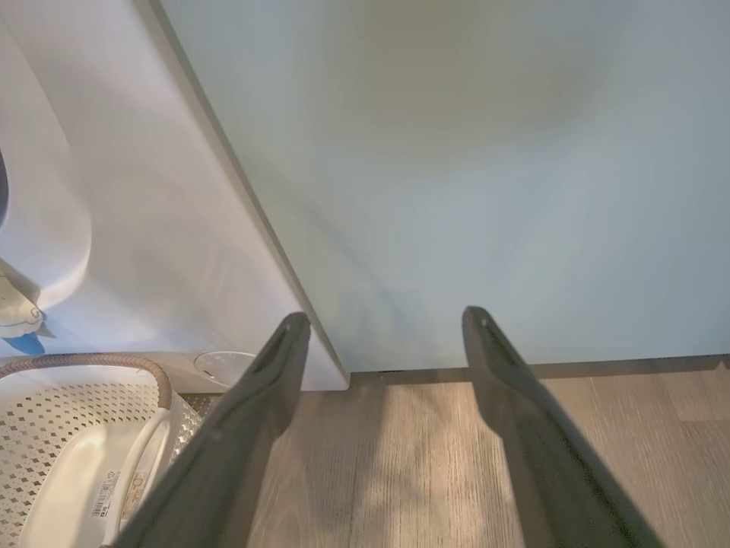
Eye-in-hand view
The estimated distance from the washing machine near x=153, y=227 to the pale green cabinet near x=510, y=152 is 236 millimeters.
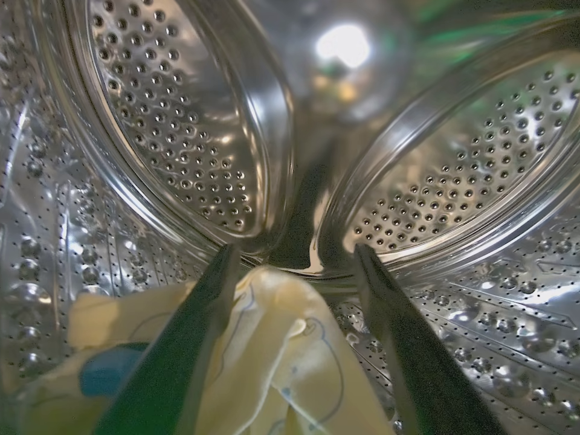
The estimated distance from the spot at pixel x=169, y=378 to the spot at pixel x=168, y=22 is 208 millimeters.
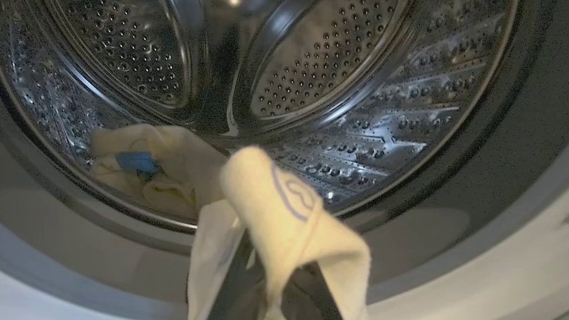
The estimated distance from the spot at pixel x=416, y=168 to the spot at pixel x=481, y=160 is 56 millimeters.
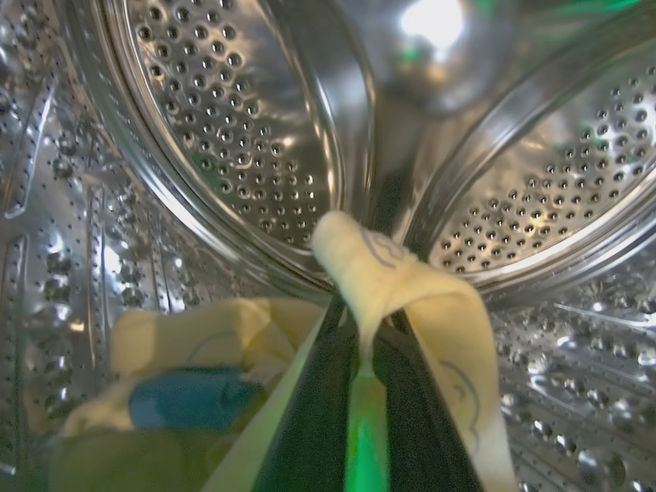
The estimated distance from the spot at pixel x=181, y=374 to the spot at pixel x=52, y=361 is 59 millimeters.
